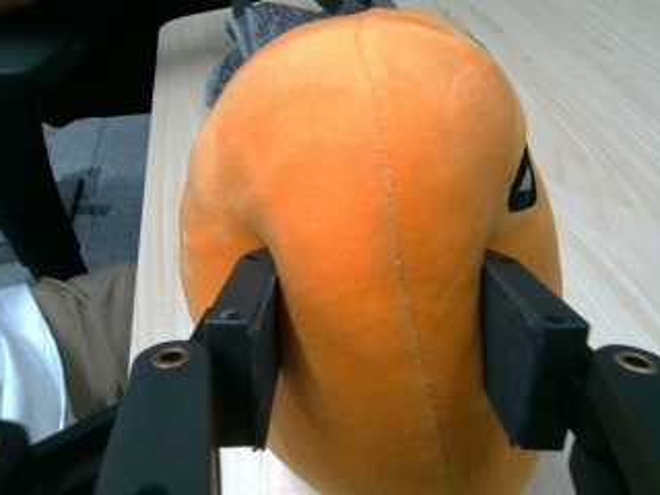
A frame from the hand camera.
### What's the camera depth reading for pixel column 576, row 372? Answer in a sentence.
Seen from the camera, pixel column 576, row 372 lies at a depth of 3 inches.

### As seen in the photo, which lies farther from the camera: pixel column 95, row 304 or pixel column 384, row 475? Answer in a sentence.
Out of pixel column 95, row 304 and pixel column 384, row 475, the one further from the camera is pixel column 95, row 304.

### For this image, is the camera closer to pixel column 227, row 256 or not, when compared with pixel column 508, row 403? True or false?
false

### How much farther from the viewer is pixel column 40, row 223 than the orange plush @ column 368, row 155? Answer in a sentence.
How much farther pixel column 40, row 223 is than the orange plush @ column 368, row 155 from the camera: 15 inches.

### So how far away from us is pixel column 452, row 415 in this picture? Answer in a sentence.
Measured from the camera, pixel column 452, row 415 is 3 inches away.

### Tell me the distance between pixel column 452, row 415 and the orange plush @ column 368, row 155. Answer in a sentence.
Going straight from pixel column 452, row 415 to the orange plush @ column 368, row 155 covers 2 inches.

